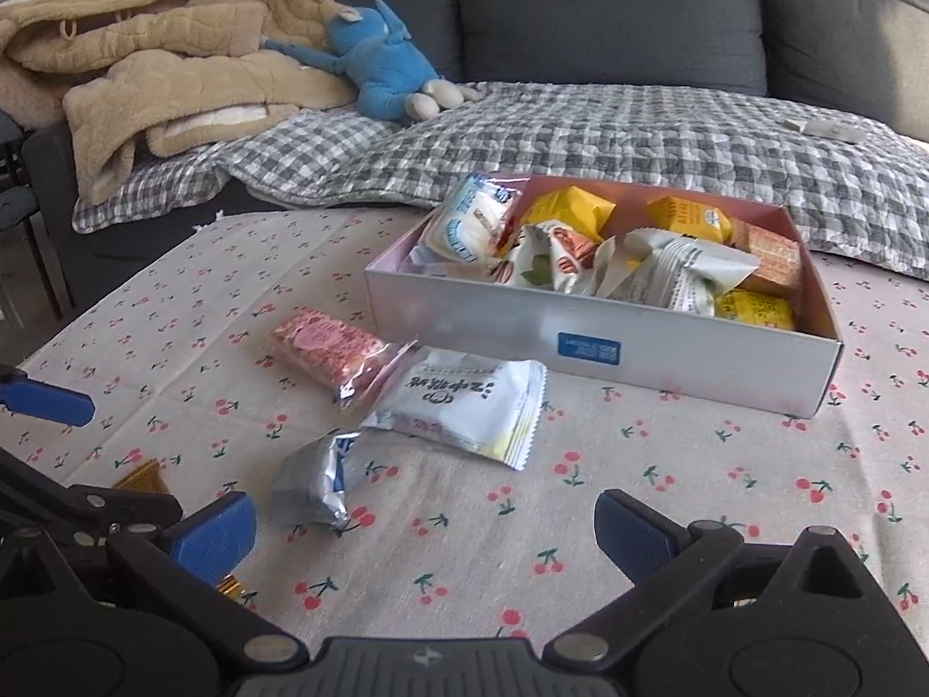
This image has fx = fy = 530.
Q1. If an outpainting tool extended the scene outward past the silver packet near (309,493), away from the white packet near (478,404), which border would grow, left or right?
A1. left

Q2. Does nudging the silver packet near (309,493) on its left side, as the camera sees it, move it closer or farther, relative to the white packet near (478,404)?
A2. closer

